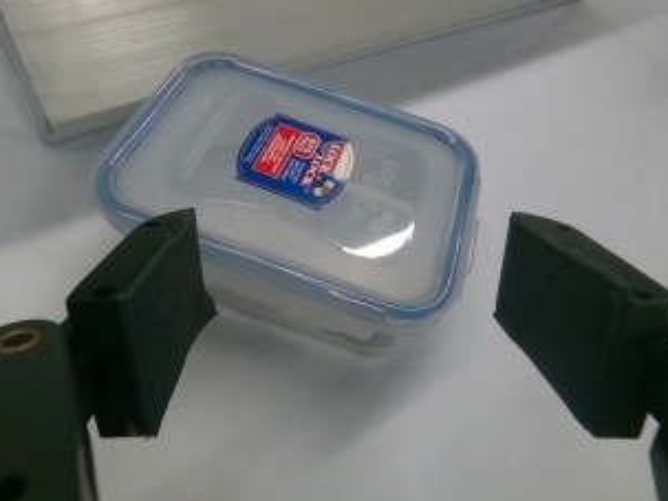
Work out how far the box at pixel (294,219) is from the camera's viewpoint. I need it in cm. roughly 15.7 cm
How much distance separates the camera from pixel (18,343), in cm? roughly 7.2 cm
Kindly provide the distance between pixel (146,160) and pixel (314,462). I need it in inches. roughly 4.6 in
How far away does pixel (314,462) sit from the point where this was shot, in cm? roughly 16.0 cm
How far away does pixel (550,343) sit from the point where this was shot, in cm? roughly 9.2 cm
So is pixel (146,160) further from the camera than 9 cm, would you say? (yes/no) yes
